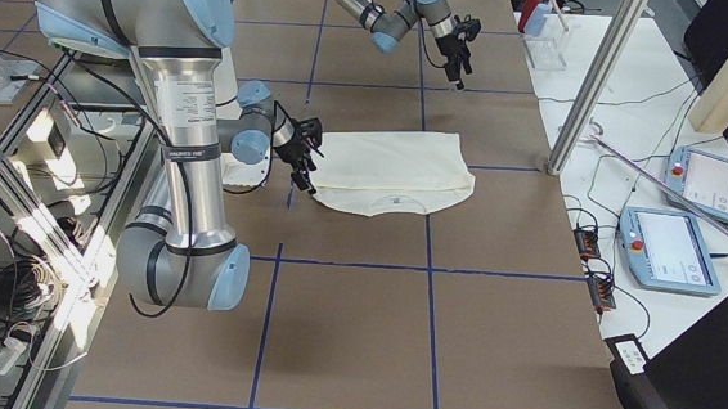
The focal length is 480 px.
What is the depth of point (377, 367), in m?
1.081
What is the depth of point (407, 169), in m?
1.444
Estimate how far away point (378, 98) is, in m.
1.657
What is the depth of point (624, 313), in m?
1.278
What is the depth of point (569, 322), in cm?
114.6
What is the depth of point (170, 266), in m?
0.789
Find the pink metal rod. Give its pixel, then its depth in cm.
(673, 189), 150.2 cm
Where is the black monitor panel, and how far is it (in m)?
(705, 371), 0.865 m
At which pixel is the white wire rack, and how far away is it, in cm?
(546, 49), 200.7 cm
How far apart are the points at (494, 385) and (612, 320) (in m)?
0.452
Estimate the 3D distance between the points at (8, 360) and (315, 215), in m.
1.411
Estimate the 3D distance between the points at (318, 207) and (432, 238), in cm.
33.5
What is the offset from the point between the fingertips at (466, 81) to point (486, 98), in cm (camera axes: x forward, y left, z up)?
10.4, -9.9, -1.6
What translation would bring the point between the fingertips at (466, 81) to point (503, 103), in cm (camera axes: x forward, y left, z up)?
8.5, -15.1, -4.0
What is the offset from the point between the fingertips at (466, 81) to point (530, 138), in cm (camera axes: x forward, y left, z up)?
-1.2, -20.5, -18.8
